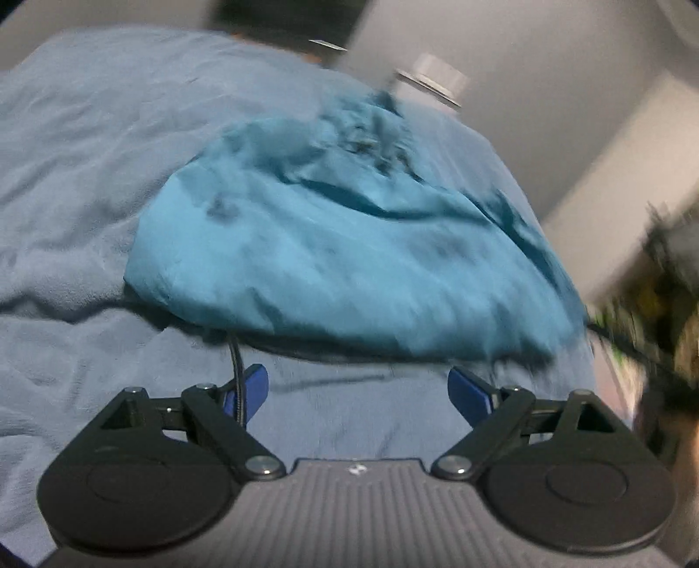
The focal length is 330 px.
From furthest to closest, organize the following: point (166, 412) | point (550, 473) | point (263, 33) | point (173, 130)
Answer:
1. point (263, 33)
2. point (173, 130)
3. point (166, 412)
4. point (550, 473)

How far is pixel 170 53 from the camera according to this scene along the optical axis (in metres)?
0.616

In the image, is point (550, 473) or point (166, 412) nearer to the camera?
point (550, 473)

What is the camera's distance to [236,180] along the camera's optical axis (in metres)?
0.336

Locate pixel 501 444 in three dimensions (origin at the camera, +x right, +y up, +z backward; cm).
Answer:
(3.8, -3.7, -6.7)

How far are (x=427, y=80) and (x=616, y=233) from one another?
1.761 metres

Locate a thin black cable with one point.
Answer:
[238, 375]

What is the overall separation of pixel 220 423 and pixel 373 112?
2.109 feet

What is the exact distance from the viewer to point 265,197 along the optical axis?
13.50 inches

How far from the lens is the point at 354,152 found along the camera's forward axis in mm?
487

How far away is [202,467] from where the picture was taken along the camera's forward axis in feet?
0.181

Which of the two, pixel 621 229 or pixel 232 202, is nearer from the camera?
pixel 232 202

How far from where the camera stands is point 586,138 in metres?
1.868

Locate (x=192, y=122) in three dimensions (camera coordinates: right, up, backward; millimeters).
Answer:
(-278, 307, -475)

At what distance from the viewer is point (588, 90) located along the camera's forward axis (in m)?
1.564

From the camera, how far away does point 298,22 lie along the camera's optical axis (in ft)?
4.724

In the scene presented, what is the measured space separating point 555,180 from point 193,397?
2.971 m

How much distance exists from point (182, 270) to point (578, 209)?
9.627ft
